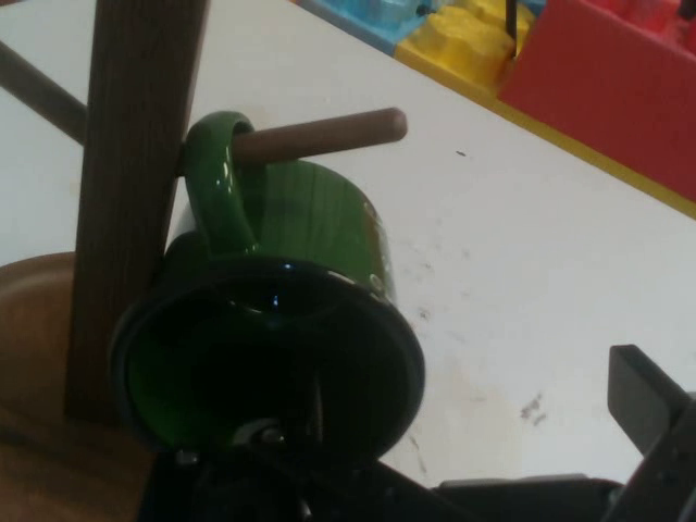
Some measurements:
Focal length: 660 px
closer to viewer the spot at (216, 74) vs the spot at (552, 26): spot at (216, 74)
the spot at (552, 26)–the spot at (216, 74) distance (cm): 48.0
the spot at (21, 488)–the spot at (635, 64) distance (cm): 77.5
z offset the spot at (452, 291) from the spot at (531, 433) (cm): 6.0
closest between the spot at (21, 488) and the spot at (669, 113): spot at (21, 488)
the spot at (531, 433) to the spot at (669, 113) dist (cm): 59.5
lens-to-spot at (635, 64) distance (cm): 78.0
